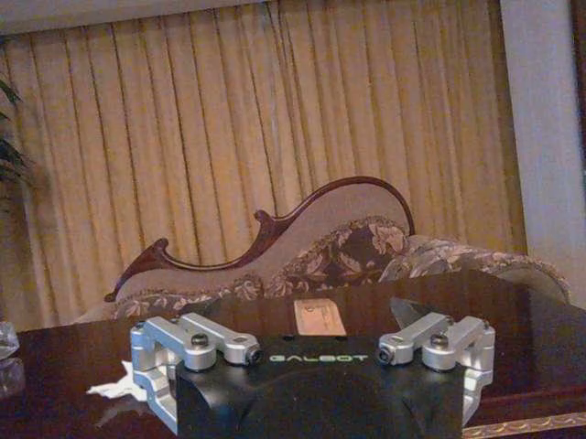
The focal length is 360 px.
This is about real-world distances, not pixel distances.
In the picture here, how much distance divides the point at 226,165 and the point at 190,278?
87.8cm

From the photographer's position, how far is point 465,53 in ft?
8.005

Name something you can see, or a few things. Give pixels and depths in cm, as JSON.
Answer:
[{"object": "scrap", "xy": [320, 320], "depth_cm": 50.8}]

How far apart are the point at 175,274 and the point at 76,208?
3.474ft

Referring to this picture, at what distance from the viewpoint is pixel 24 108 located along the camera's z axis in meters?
2.383

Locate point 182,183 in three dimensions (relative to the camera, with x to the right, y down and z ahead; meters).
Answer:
(-0.720, -0.261, 2.425)

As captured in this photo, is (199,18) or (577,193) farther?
(199,18)

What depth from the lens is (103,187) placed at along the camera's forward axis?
242.4cm

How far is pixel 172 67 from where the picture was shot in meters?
2.391

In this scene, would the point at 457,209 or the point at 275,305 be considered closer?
the point at 275,305

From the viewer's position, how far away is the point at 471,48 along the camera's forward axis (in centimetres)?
243.8

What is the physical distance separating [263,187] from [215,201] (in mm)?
341

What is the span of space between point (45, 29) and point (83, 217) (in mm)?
1229

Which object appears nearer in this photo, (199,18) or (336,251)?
(336,251)

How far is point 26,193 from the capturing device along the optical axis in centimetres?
240.6

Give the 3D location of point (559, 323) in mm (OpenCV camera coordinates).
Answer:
(361, 136, 472)

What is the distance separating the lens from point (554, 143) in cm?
178.2

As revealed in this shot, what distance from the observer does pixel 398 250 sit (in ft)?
5.396
